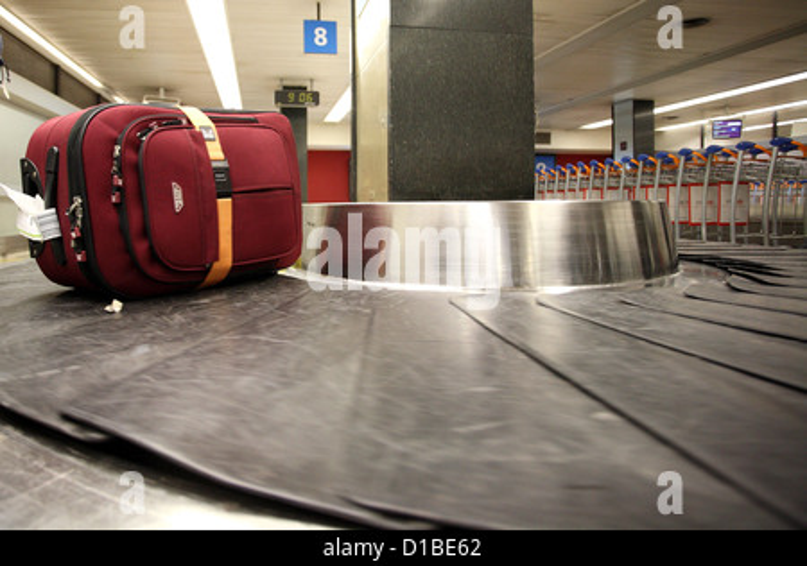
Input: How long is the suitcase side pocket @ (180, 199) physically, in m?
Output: 0.33
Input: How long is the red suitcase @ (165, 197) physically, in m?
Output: 0.62
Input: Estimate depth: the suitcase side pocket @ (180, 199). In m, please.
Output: 1.55
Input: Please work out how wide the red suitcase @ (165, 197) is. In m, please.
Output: 0.42
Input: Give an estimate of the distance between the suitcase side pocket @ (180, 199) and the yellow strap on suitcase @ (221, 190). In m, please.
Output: 0.12
